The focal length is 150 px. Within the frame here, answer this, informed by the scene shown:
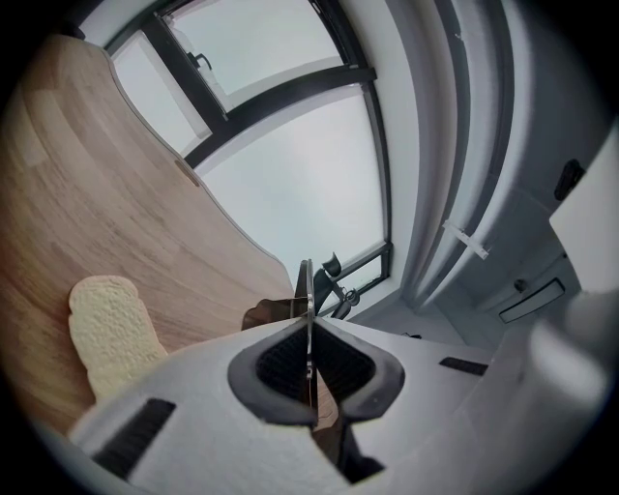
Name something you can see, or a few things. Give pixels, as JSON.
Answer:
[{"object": "plate", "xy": [307, 294]}]

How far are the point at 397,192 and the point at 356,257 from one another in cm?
87.8

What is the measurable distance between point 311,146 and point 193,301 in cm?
94.8

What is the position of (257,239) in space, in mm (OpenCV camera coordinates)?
(-405, -56, 1097)

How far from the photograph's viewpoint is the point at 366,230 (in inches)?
57.71

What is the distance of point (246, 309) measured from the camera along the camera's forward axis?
0.34m

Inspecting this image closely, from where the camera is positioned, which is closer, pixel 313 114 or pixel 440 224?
pixel 313 114

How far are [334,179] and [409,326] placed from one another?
10.704ft

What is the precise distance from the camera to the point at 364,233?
4.868 feet

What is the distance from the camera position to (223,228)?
449 millimetres

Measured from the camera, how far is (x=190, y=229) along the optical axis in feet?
0.96

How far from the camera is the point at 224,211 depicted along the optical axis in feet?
1.68

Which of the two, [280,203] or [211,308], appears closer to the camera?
[211,308]

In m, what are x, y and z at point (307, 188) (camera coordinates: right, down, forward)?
(-0.019, -0.405, 0.968)

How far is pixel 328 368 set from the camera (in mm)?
79

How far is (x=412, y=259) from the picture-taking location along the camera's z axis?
1594 mm

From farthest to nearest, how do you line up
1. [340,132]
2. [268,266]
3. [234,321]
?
[340,132]
[268,266]
[234,321]

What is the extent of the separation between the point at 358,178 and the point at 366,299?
6.330ft
